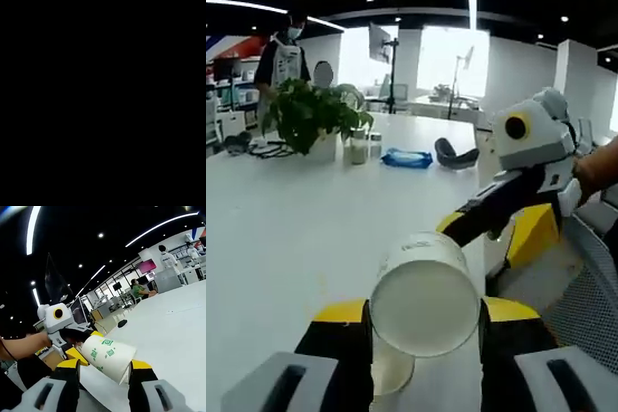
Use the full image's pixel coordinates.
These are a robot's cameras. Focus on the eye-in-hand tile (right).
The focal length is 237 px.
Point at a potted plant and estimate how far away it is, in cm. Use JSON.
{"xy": [314, 114], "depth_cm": 66.5}
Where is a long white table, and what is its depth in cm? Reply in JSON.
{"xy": [240, 247], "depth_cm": 36.0}
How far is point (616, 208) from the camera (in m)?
1.433
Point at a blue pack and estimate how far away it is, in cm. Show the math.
Position in the image: (405, 159)
Edge pixels: (384, 156), (432, 161)
Apparent size = sqrt((432 - 384)^2 + (161 - 156)^2) = 48 px
Actual size ≈ 17.1 cm
Distance from the camera = focal length * actual size / apparent size = 237 * 17.1 / 48 = 84.4 cm
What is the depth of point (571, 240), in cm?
27.1
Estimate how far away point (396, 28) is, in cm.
494.6
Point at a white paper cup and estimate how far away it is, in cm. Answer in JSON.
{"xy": [425, 306], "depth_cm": 9.9}
